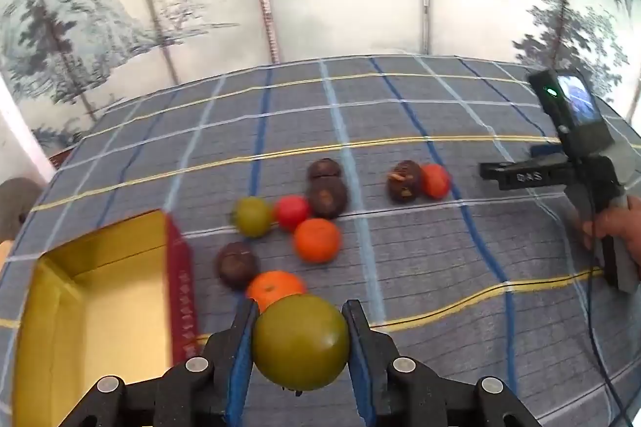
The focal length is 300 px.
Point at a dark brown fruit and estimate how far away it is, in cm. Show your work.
Location: (236, 260)
Edge pixels: (221, 281), (250, 249)
Span in the image = sqrt((250 - 221)^2 + (281 - 249)^2) = 43 px
Real span: about 3.5 cm
Distance from the camera = focal length * real span / span in the image = 300 * 3.5 / 43 = 24.4 cm
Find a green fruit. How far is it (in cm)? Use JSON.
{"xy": [301, 336], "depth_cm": 9.3}
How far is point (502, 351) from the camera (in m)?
0.170
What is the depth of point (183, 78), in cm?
104.2
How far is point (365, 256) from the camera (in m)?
0.247
